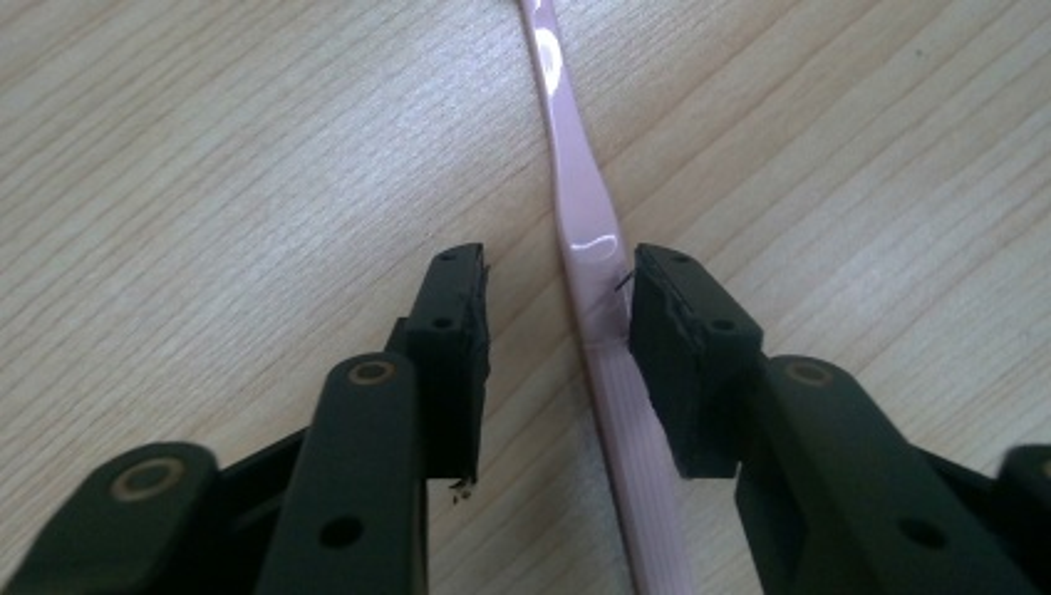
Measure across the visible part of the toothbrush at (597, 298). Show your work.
True span ≈ 1.2 cm
Opposite edges: (572, 304), (623, 293)
Span in pixels = sqrt((623 - 572)^2 + (304 - 293)^2) = 52 px
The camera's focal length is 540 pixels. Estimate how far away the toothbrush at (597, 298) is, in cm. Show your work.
Depth = focal length * true span / span in pixels = 540 * 1.2 / 52 = 12.5 cm
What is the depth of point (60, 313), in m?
0.111
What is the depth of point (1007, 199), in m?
0.126
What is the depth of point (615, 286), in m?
0.119
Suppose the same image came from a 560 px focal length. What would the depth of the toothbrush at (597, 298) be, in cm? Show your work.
Depth = focal length * true span / span in pixels = 560 * 1.2 / 52 = 12.9 cm
